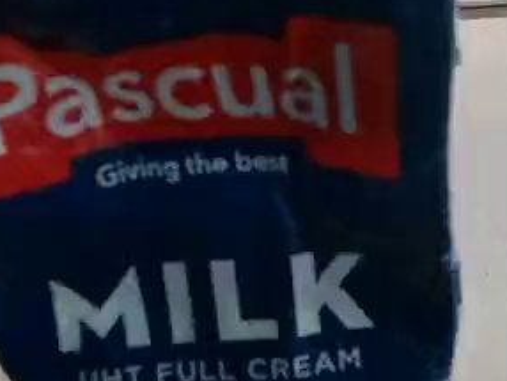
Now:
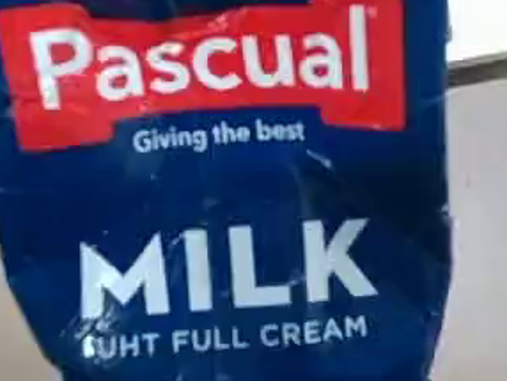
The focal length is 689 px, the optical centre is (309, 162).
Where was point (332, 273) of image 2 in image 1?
moved
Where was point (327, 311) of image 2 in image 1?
moved
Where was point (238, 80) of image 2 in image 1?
moved
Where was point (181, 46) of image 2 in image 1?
moved
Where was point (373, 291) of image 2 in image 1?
moved
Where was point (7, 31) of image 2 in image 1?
moved
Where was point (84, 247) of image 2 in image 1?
moved
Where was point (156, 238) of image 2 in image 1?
moved
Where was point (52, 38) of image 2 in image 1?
moved
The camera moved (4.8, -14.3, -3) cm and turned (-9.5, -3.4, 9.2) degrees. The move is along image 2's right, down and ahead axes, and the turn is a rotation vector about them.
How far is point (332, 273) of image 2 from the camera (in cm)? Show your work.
Match in image 1: it moved, so can't triangulate
Depth by eye ~ 9.2 cm
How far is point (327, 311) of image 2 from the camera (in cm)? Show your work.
Match in image 1: it moved, so can't triangulate
Depth by eye ~ 9.3 cm
